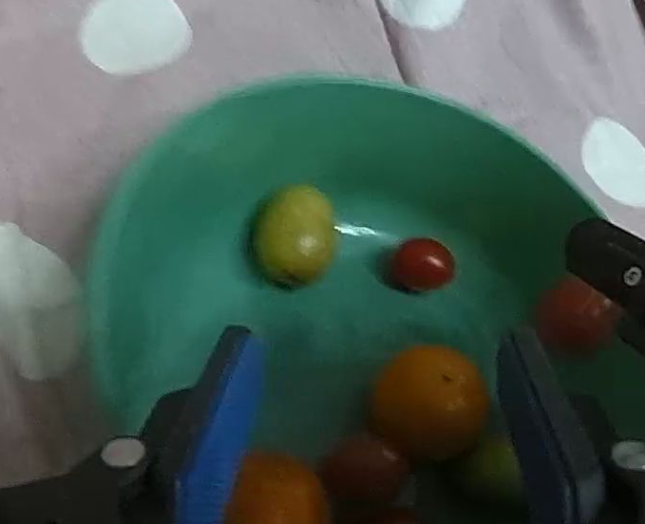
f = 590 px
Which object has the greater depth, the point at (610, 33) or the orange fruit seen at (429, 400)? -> It would be the point at (610, 33).
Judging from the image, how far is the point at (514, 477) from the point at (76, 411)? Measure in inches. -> Just about 6.4 inches.
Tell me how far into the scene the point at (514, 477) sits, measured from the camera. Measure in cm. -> Close to 19.9 centimeters.
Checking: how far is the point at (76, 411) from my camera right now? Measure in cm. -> I'd say 19.8 centimeters.
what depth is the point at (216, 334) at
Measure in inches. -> The point at (216, 334) sits about 9.0 inches away.
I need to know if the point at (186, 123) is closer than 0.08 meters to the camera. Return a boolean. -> False
